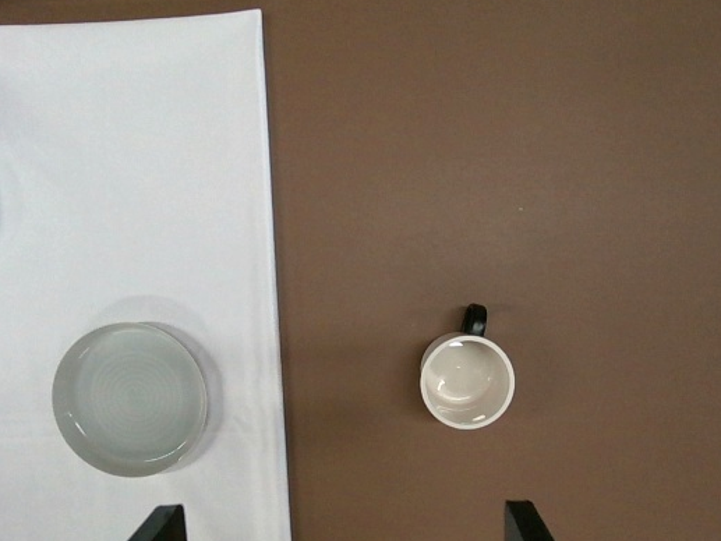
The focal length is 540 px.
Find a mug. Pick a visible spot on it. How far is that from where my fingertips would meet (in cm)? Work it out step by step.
Where the fingertips would meet: at (345, 512), depth ~ 16.4 cm
Mug: at (466, 370), depth ~ 62.7 cm
Ahead = object depth - fingertip depth = 62.7 - 16.4 = 46.3 cm
Right of the fingertips ~ 10.9 cm
Down from the fingertips ~ 0.3 cm
Distance = sqrt(ahead**2 + right**2 + down**2) = sqrt(46.3**2 + 10.9**2 + 0.3**2) = 47.6 cm
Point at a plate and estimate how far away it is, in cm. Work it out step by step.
Position in the image: (128, 384)
Edge pixels: (53, 400), (205, 400)
Apparent size = 205 - 53 = 152 px
Real size ~ 18.2 cm
Distance from the camera = focal length * real size / apparent size = 540 * 18.2 / 152 = 64.7 cm
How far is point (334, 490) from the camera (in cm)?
64.8
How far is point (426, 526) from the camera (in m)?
0.648
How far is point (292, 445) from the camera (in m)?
0.646
